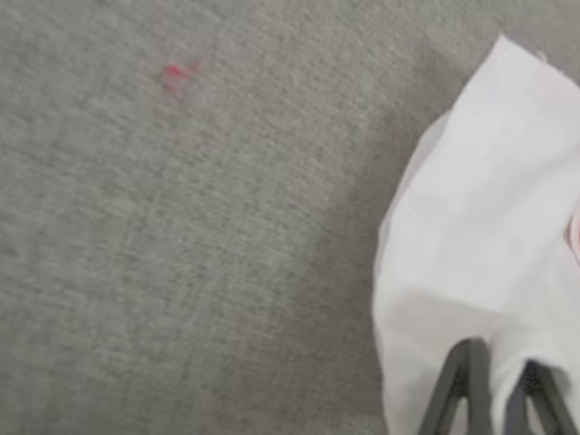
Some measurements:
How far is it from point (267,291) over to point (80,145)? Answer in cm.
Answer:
4.0 centimetres
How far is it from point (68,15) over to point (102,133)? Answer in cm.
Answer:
2.2 centimetres
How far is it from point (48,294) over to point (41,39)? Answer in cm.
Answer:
4.3 centimetres
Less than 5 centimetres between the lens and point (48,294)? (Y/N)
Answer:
N
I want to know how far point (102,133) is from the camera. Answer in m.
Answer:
0.125 metres
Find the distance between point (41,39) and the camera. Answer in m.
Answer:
0.126 metres
